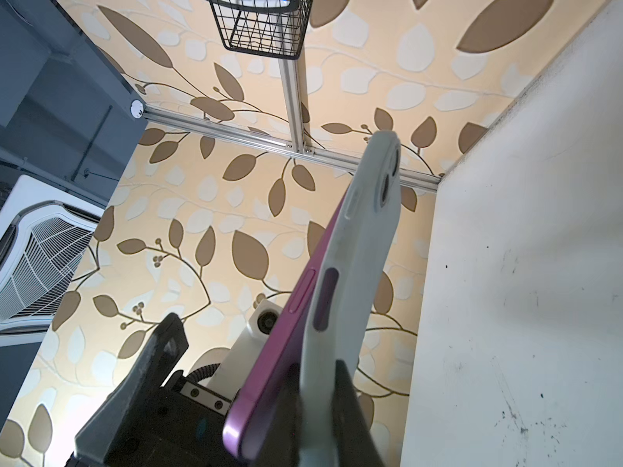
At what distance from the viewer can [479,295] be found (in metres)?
0.41

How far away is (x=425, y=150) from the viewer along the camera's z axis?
66.8cm

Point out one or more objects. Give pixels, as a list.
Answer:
- case (354, 283)

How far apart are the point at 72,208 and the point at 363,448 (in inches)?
100.50

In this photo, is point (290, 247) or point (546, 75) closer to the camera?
point (546, 75)

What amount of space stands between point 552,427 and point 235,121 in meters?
0.87

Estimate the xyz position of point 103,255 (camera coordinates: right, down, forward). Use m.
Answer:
(-0.606, 0.060, 0.777)

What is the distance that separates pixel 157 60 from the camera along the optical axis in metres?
0.64

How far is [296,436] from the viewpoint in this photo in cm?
6.5

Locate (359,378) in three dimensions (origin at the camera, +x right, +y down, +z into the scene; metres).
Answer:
(0.125, 0.345, 0.672)

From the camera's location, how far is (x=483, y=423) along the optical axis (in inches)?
13.31

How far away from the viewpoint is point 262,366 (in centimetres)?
8.8

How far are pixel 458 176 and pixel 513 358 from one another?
0.40 m

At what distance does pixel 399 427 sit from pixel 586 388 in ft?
1.73

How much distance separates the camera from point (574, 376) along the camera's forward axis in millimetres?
233

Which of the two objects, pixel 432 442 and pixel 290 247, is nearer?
pixel 432 442

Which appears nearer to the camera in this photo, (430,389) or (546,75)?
(546,75)

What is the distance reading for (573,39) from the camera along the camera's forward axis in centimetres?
33.9
